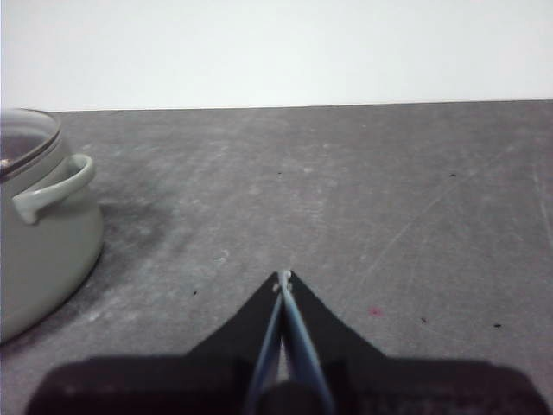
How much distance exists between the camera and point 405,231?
15.87 inches

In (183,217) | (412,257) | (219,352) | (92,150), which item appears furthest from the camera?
(92,150)

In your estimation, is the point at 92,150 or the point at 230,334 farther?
the point at 92,150

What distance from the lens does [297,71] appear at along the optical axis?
0.751 m

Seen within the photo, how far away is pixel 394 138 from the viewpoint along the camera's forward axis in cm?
60.2

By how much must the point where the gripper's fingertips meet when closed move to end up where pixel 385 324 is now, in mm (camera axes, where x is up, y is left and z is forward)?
(-67, -80, 171)

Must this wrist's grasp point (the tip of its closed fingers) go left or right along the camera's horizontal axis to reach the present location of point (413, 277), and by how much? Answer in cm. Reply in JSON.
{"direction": "right", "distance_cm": 11.5}

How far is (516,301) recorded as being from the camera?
31.3cm

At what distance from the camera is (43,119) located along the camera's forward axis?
1.242 feet

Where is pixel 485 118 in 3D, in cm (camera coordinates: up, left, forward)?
(14.5, -33.0, 64.1)

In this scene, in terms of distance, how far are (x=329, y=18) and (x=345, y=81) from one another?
0.373 ft

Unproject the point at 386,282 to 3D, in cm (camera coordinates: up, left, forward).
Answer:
(-6.7, -9.1, 34.4)

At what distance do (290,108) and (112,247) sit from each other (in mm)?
472

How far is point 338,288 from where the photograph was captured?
0.343 metres

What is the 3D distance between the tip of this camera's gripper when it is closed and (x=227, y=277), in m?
0.244

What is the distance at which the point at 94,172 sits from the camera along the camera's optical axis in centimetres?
31.9

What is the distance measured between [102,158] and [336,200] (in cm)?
40.7

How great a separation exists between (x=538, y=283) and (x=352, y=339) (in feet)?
1.027

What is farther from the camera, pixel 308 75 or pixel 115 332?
pixel 308 75

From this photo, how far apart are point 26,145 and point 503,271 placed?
46.9cm

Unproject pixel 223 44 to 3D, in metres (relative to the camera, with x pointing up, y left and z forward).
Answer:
(0.310, 0.115, 0.749)

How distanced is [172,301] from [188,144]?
0.372m

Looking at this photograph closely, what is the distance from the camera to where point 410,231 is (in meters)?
0.402

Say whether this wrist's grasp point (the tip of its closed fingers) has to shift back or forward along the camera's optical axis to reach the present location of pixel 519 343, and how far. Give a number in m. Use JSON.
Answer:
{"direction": "forward", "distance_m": 0.147}

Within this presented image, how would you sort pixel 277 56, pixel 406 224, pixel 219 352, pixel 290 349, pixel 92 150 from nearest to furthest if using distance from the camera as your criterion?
pixel 219 352 → pixel 290 349 → pixel 406 224 → pixel 92 150 → pixel 277 56

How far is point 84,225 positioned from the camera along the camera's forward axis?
355 millimetres

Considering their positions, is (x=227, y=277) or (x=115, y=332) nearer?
(x=115, y=332)
